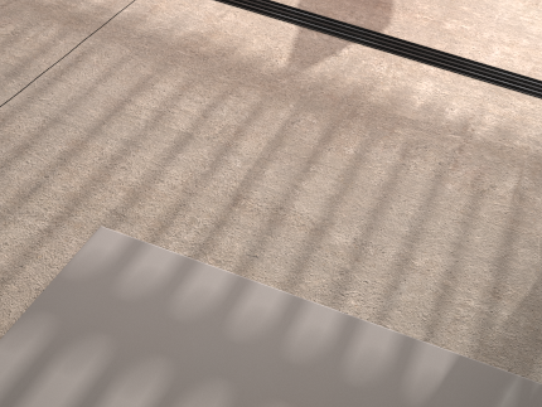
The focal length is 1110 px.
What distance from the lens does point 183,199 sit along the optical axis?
110 inches

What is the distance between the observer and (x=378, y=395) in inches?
77.7

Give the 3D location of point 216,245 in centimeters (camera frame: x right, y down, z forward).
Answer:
(-13, 10, 266)

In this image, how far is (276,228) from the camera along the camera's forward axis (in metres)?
2.76

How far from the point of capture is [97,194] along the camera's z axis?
2746 mm

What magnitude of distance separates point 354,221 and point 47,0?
1.39m

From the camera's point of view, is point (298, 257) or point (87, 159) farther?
point (87, 159)

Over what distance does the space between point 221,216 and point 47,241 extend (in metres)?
0.44

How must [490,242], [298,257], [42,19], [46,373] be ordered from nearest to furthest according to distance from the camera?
[46,373]
[298,257]
[490,242]
[42,19]

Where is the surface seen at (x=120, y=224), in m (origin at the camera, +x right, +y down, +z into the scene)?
(-0.36, 0.05, 2.66)

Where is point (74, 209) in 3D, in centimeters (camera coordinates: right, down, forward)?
(-47, 1, 268)

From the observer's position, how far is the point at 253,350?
6.60 feet

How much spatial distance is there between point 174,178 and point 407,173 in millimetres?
658

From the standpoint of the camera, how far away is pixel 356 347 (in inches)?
81.3

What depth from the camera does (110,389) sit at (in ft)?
6.15

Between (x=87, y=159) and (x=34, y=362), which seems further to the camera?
(x=87, y=159)

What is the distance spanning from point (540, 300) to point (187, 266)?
96cm

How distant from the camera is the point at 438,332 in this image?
253 cm

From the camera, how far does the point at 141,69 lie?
330 cm

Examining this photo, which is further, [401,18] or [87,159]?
[401,18]

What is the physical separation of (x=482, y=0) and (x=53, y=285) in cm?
265

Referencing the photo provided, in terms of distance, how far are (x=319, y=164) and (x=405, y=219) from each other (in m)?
0.30

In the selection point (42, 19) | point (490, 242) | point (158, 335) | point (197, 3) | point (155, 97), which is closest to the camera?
point (158, 335)
